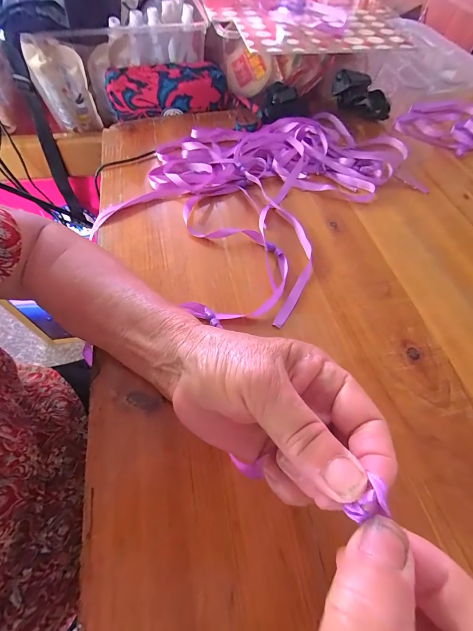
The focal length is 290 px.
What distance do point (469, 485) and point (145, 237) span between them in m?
0.356

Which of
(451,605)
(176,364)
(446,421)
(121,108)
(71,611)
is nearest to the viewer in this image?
(451,605)

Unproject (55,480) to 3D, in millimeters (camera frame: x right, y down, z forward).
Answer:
(-177, 161, 287)

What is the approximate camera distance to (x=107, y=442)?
223mm

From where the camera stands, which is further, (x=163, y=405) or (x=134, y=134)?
(x=134, y=134)

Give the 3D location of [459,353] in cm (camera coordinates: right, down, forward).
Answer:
(19.4, 3.3, 25.8)

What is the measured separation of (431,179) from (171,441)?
0.441 m

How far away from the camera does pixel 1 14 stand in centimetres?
40.4

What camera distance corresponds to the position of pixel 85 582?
183mm

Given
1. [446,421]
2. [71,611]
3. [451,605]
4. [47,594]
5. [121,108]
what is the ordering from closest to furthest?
[451,605], [446,421], [47,594], [71,611], [121,108]

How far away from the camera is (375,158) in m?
0.389

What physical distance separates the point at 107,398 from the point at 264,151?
0.357m

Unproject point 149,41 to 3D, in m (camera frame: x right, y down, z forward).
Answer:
(-0.133, -0.420, 0.440)

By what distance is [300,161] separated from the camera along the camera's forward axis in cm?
37.9

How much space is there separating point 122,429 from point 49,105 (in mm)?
555

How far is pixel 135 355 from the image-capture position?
0.199 metres

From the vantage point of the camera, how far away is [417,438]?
0.223 meters

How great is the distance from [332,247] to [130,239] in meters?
0.225

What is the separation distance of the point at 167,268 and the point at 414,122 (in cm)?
47.5

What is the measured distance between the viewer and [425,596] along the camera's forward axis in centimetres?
10.1

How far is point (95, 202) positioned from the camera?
23.21 inches

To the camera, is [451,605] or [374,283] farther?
[374,283]

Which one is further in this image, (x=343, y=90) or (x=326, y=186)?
(x=343, y=90)
